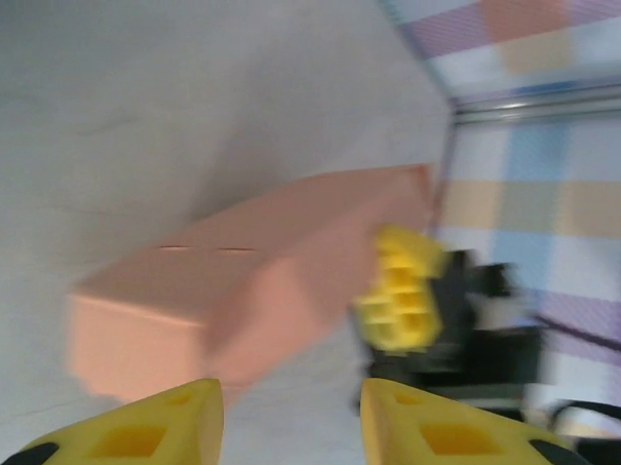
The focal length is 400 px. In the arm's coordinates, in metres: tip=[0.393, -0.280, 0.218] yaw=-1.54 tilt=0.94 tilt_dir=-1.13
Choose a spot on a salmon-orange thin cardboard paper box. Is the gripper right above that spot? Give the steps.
Salmon-orange thin cardboard paper box: pixel (220, 302)
Going straight down, the gripper lands at: (4, 285)
Gap right in the picture ≈ 0.027 m
Gap up in the picture ≈ 0.008 m (measured in the arm's xy plane; from this camera angle, the point appears below the landing spot)
Picture right, in the arm's axes = (cos(yaw), sin(yaw)) = (cos(-1.54), sin(-1.54)) = (0.031, -1.000)
Picture up, in the arm's axes = (-sin(yaw), cos(yaw)) = (1.000, 0.031)
Move = gap right · picture right + gap up · picture up = 0.027 · (0.031, -1.000) + 0.008 · (1.000, 0.031) = (0.009, -0.027) m
Target = tip + move = (0.393, -0.280) + (0.009, -0.027) = (0.402, -0.307) m
Distance to move = √(0.009² + (-0.027)²) = 0.028 m
Lined up (within 0.02 m)? 0.028 ≥ 0.02, so no
